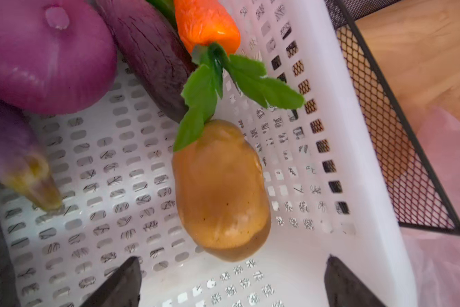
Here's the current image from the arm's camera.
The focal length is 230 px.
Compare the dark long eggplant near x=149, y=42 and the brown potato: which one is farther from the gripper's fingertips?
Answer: The dark long eggplant
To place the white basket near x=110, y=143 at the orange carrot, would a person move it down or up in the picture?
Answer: Up
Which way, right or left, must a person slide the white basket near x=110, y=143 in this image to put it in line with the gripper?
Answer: Right
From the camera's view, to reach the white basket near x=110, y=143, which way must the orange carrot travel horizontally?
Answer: Left
